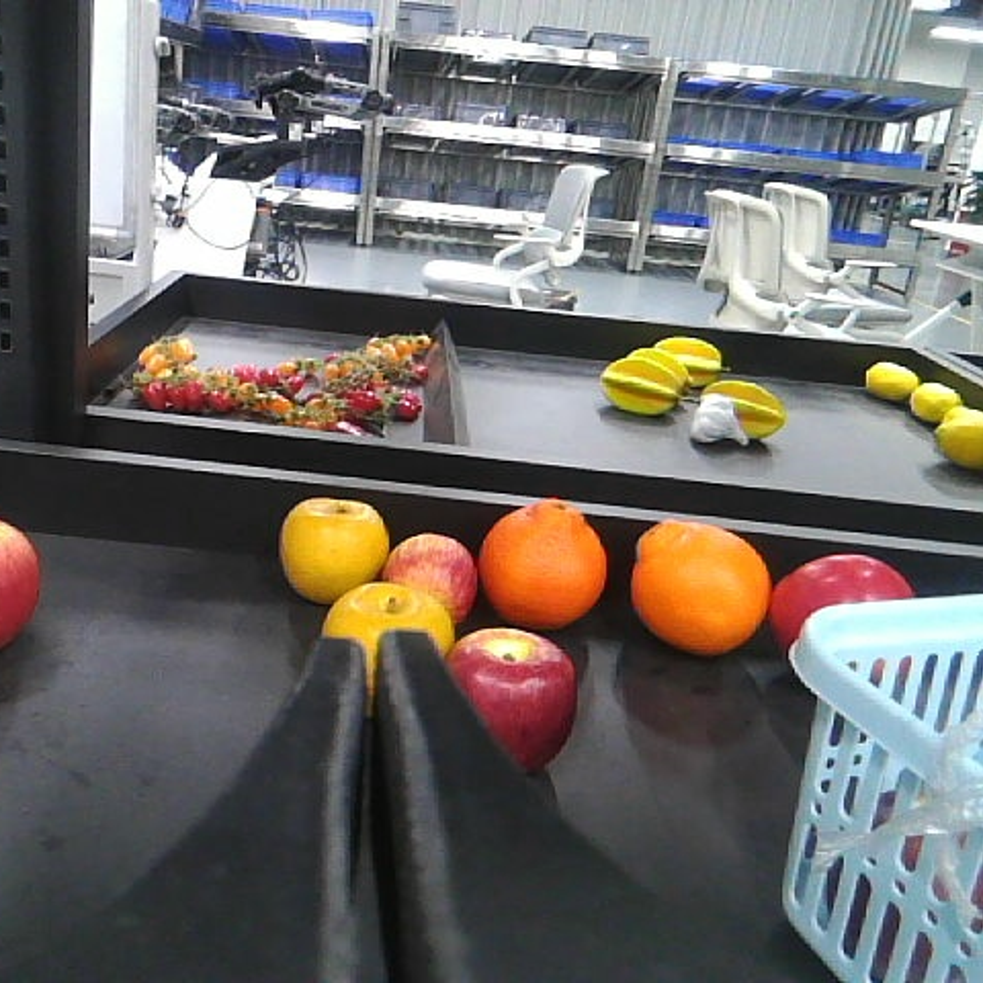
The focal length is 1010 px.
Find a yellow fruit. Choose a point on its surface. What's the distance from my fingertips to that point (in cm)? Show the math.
Where the fingertips would meet: at (373, 702), depth ≈ 12.0 cm
Yellow fruit: at (334, 543), depth ≈ 73.3 cm
Forward = object depth − fingertip depth = 73.3 − 12.0 = 61.3 cm
Right of the fingertips ≈ -2.7 cm
Down from the fingertips ≈ 3.8 cm
Distance = √(forward² + right² + down²) = √(61.3² + (-2.7)² + 3.8²) = 61.5 cm
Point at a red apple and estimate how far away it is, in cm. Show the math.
Location: (433, 564)
Opposite edges: (398, 547), (476, 592)
Span in the image = √((476 − 398)² + (592 − 547)²) = 90 px
Physical span ≈ 6.4 cm
Depth = focal length × physical span / span in the image = 1010 × 6.4 / 90 = 71.8 cm
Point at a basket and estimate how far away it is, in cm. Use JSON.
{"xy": [902, 674], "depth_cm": 51.2}
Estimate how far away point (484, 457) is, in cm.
90.7
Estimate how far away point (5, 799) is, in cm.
52.1
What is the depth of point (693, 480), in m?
0.904
